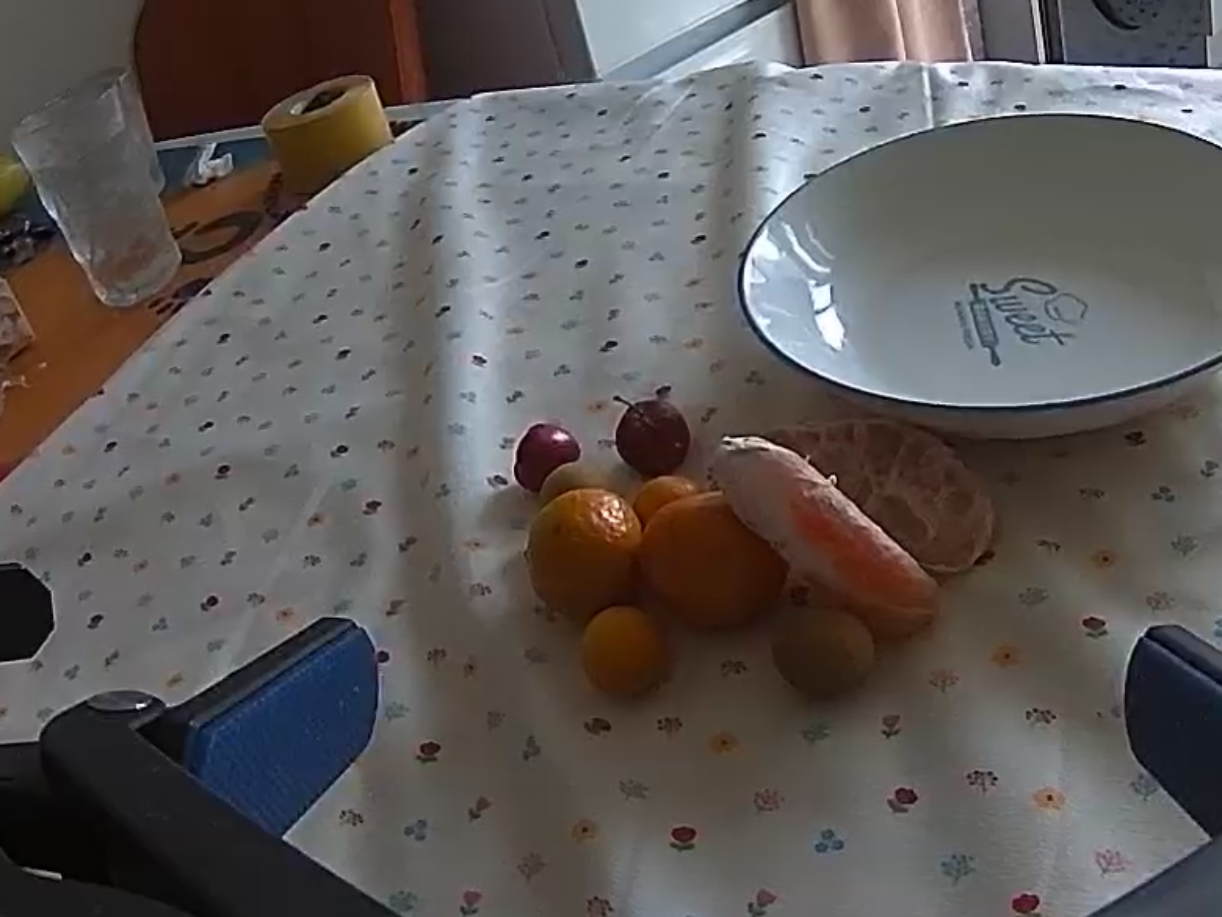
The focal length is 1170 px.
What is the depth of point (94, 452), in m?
0.490
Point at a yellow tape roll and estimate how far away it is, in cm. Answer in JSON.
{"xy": [326, 132], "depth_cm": 70.0}
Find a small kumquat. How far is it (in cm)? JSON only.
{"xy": [622, 648], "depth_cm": 31.7}
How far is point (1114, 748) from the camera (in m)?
0.273
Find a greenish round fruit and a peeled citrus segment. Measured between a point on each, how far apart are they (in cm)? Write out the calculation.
Greenish round fruit: at (823, 648), depth ≈ 30.2 cm
Peeled citrus segment: at (837, 530), depth ≈ 30.5 cm
Gap across the image ≈ 3.2 cm
Depth gap = 30.5 - 30.2 = 0.3 cm
Straight-line distance = √(gap across the image² + depth gap²) = √(3.2² + 0.3²) = 3.2 cm
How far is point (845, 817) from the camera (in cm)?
27.5
